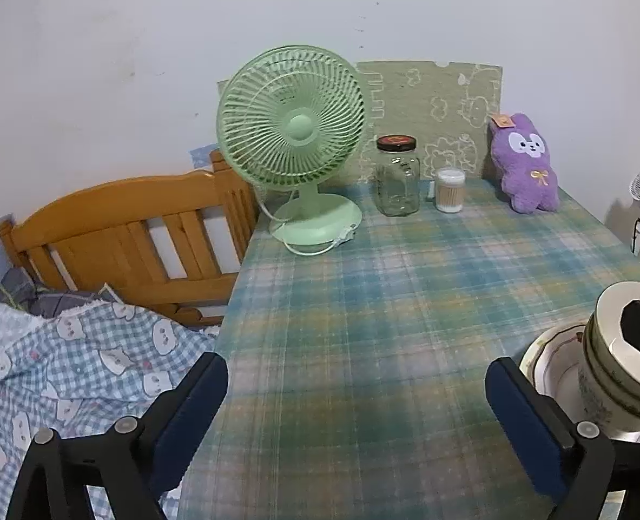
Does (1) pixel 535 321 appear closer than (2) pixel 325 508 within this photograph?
No

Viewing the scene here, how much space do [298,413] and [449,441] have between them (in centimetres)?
14.9

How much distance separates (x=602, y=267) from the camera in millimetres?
397

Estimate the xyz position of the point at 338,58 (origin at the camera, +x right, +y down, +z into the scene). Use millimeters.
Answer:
(18, -268, 383)

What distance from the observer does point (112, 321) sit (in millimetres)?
733

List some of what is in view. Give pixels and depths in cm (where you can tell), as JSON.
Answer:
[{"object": "checked blanket", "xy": [53, 373]}, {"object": "checked tablecloth", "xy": [351, 318], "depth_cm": 40.8}]

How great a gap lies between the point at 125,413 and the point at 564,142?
113.6cm

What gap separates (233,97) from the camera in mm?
382

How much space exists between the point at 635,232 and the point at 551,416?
0.908m

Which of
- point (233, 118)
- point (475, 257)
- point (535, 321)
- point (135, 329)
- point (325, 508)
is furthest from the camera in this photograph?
point (135, 329)

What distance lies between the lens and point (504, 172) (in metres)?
0.582

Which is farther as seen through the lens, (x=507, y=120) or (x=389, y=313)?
(x=507, y=120)

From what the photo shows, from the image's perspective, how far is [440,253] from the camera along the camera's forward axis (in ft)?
1.613

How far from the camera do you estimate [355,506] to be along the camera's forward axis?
0.221 meters

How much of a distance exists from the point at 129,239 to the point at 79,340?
0.950 ft

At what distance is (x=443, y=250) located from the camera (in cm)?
49.7

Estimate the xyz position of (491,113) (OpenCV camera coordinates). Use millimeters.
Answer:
(363, -320, 600)

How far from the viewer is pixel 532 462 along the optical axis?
64 mm
